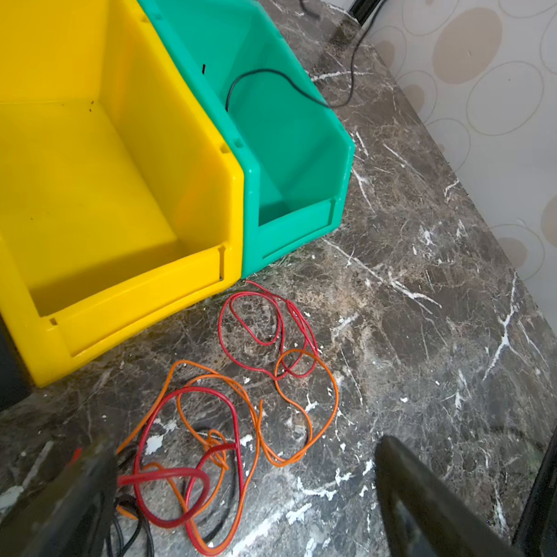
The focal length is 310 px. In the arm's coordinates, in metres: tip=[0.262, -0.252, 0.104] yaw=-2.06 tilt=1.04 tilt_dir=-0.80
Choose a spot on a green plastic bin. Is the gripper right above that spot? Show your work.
Green plastic bin: at (291, 144)
Where the gripper would land: (159, 460)
Gap right in the picture ~ 0.076 m
Gap up in the picture ~ 0.226 m
Picture right, in the arm's axes = (cos(yaw), sin(yaw)) = (cos(-2.06), sin(-2.06)) = (-0.470, -0.883)
Picture up, in the arm's axes = (-sin(yaw), cos(yaw)) = (0.883, -0.470)
Move = gap right * picture right + gap up * picture up = 0.076 * (-0.470, -0.883) + 0.226 * (0.883, -0.470) = (0.164, -0.173) m
Target = tip + move = (0.262, -0.252) + (0.164, -0.173) = (0.426, -0.425) m
Length of the move = sqrt(0.164**2 + (-0.173)**2) = 0.238 m
Lined up (within 0.02 m)? 0.238 >= 0.02, so no
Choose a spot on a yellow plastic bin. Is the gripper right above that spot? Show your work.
Yellow plastic bin: at (84, 165)
Where the gripper would land: (159, 460)
Gap right in the picture ~ -0.073 m
Gap up in the picture ~ 0.165 m
Picture right, in the arm's axes = (cos(yaw), sin(yaw)) = (cos(-2.06), sin(-2.06)) = (-0.470, -0.883)
Picture up, in the arm's axes = (-sin(yaw), cos(yaw)) = (0.883, -0.470)
Move = gap right * picture right + gap up * picture up = -0.073 * (-0.470, -0.883) + 0.165 * (0.883, -0.470) = (0.180, -0.013) m
Target = tip + move = (0.262, -0.252) + (0.180, -0.013) = (0.442, -0.265) m
Length of the move = sqrt(0.180**2 + (-0.013)**2) = 0.180 m
Lined up (within 0.02 m)? 0.180 >= 0.02, so no
